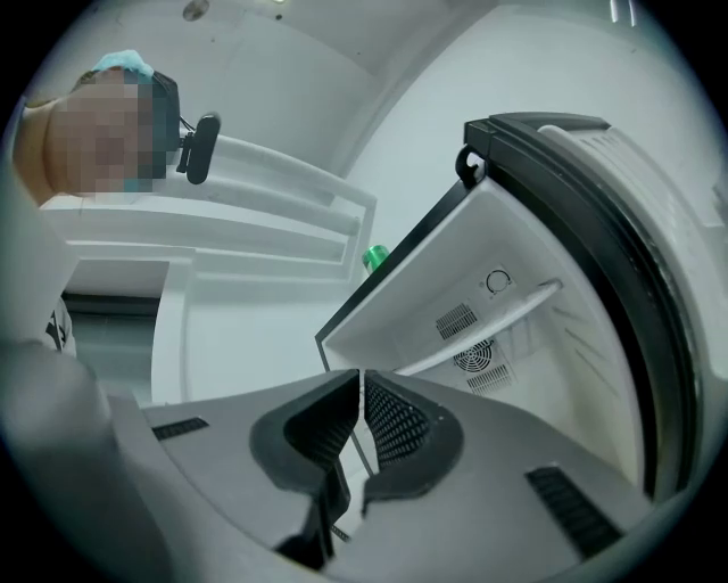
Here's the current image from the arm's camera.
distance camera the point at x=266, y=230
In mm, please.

Around 891 mm.

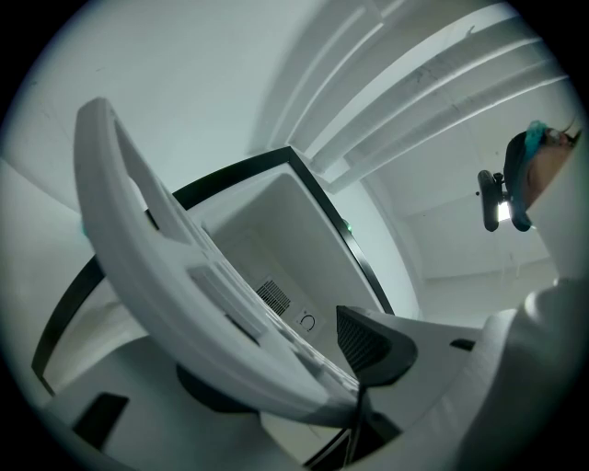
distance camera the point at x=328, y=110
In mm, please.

Around 681 mm.

